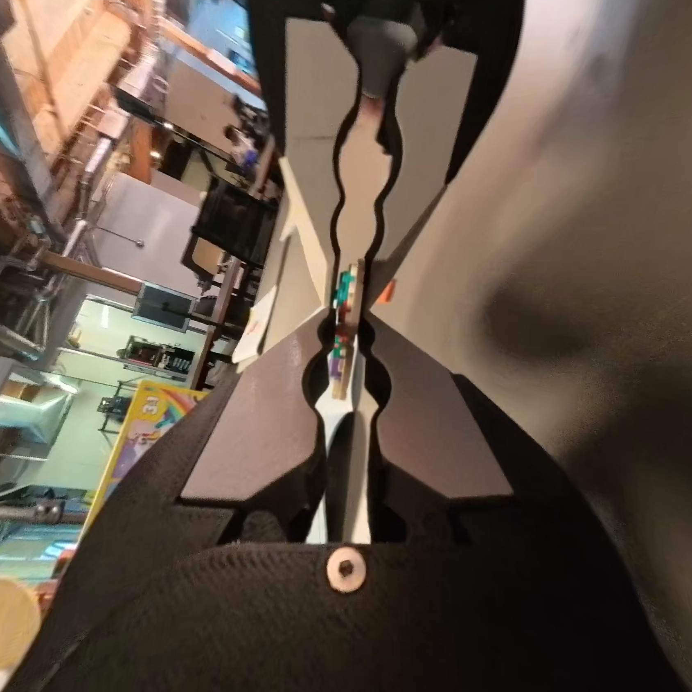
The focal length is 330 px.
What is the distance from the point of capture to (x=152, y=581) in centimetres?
5.1

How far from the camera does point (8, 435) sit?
16.303ft

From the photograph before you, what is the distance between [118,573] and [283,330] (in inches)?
16.27

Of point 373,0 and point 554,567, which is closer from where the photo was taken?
point 554,567

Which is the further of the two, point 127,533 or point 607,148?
point 607,148

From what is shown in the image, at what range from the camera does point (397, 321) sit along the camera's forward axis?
22.1 cm

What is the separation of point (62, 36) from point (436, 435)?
622.4 centimetres

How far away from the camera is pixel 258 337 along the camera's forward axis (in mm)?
565

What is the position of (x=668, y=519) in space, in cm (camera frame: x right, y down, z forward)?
(8.4, 4.5, 8.4)

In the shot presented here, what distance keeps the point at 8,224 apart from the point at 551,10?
5522mm

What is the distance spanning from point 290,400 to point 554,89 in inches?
7.76

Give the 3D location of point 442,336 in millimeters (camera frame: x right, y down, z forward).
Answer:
(53, -6, 178)

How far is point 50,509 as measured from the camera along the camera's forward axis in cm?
56.6

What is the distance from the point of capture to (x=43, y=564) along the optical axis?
471.4 cm

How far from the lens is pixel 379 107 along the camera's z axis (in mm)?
162

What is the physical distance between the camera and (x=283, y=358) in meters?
0.102

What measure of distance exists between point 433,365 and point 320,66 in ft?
0.356

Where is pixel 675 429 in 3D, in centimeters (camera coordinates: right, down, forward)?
(9.0, 2.3, 8.8)

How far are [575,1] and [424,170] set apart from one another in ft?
0.479

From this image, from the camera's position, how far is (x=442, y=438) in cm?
7.6
